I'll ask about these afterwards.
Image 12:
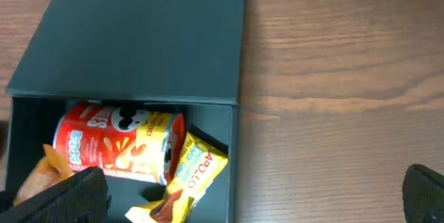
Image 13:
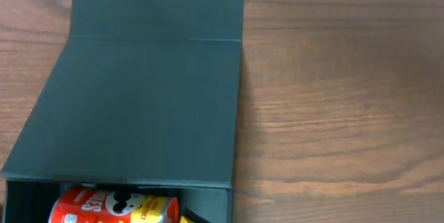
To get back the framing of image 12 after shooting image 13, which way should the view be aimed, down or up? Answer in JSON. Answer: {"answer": "down"}
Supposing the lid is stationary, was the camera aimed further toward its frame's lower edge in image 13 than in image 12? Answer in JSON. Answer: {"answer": "no"}
